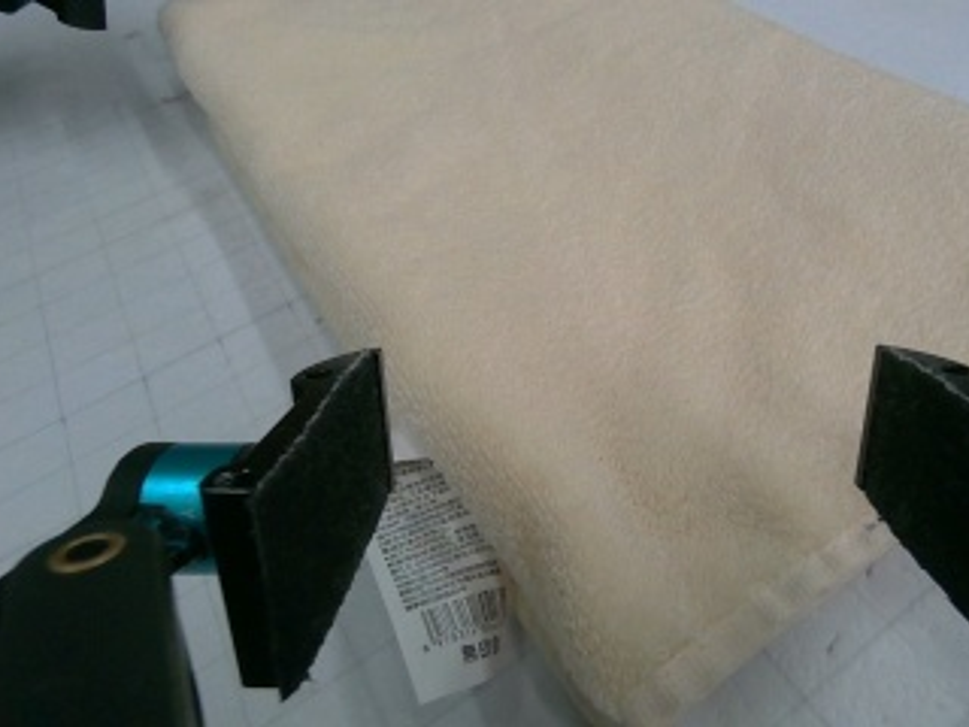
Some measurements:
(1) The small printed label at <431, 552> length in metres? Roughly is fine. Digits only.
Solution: 0.05
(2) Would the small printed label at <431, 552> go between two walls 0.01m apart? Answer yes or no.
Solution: no
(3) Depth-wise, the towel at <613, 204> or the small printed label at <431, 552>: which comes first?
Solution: small printed label
